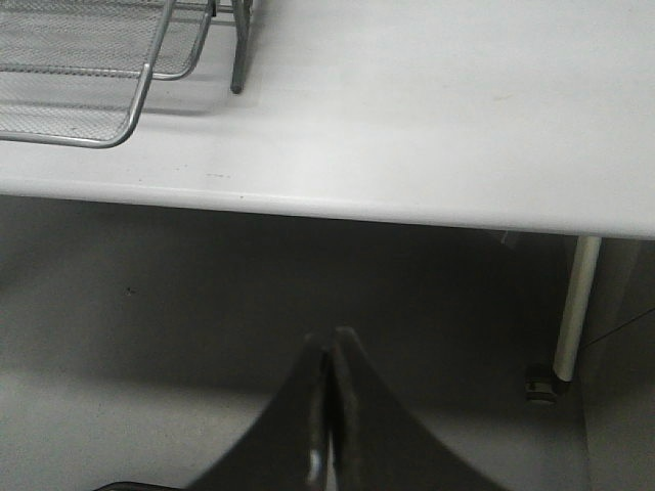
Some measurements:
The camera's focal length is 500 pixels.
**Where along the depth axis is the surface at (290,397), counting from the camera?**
Roughly 3.3 inches from the viewpoint.

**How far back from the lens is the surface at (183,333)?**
Close to 45.2 inches.

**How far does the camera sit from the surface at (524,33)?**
It's roughly 19.7 inches from the lens.

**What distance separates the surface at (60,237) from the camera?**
49.6 inches or so.

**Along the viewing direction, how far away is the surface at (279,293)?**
The depth is 46.3 inches.

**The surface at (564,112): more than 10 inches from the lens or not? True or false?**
true

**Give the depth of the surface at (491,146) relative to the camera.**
About 17.4 inches from the camera.

